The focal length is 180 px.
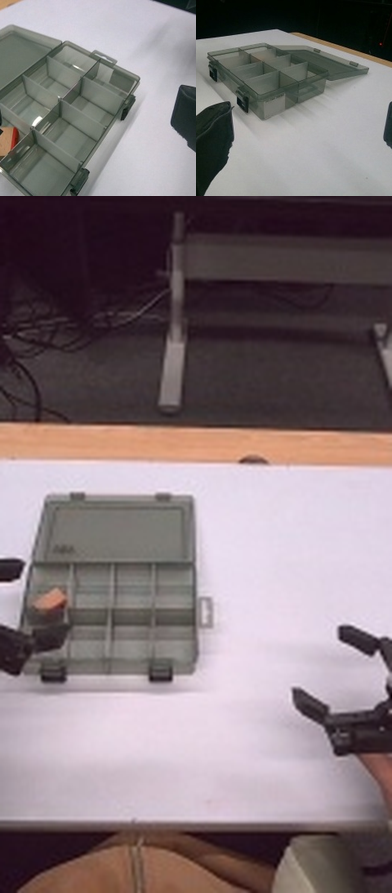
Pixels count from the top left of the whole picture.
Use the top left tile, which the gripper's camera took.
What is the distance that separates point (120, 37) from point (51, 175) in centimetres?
30.1

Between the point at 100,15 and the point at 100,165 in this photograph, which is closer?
the point at 100,165

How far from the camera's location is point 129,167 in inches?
8.50

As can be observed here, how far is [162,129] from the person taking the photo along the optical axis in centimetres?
25.8

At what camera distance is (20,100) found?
24.0 centimetres

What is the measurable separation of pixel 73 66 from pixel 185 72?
0.664 ft

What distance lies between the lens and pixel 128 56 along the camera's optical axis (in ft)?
1.127

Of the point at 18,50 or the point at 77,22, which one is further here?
the point at 77,22

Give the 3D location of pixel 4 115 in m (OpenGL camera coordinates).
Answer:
(-0.116, -0.022, -0.205)

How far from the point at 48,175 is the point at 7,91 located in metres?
0.115

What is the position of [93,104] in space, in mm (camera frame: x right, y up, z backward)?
(-7, -10, -260)

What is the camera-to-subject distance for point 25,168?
190mm

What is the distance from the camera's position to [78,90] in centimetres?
24.7

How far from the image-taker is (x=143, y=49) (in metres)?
0.365

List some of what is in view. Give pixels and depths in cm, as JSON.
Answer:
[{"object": "box", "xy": [128, 78], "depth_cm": 26.0}, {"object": "block", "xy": [6, 141], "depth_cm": 18.8}]

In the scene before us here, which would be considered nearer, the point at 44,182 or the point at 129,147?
the point at 44,182

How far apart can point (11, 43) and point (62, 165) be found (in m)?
0.239

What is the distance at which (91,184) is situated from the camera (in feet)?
0.642
